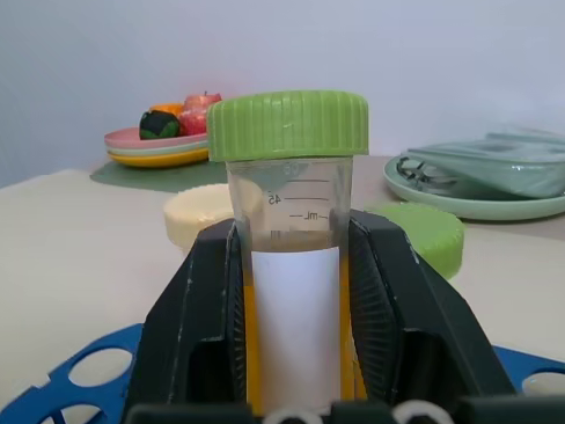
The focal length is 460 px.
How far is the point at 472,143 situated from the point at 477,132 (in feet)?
0.168

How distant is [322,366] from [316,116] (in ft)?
0.161

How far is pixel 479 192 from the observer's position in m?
0.412

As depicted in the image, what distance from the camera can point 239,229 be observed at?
0.095m

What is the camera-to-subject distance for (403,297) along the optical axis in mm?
69

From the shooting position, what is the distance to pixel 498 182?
396mm

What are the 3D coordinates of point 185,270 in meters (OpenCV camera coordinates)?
(-0.017, 0.010, 0.081)

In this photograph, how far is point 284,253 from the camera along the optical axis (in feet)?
0.292

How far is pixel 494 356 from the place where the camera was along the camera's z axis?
6.5cm

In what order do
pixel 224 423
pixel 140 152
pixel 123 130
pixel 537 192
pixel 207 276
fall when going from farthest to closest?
pixel 123 130, pixel 140 152, pixel 537 192, pixel 207 276, pixel 224 423

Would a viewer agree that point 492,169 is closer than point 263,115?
No

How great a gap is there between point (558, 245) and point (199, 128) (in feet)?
1.615

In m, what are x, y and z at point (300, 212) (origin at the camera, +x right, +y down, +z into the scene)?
(0.003, 0.000, 0.088)

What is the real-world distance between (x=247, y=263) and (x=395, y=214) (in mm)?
70

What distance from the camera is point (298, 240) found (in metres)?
0.089

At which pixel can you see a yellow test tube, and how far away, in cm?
(296,290), 8.9 cm

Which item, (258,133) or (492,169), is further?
(492,169)

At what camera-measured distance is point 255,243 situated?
9.1cm
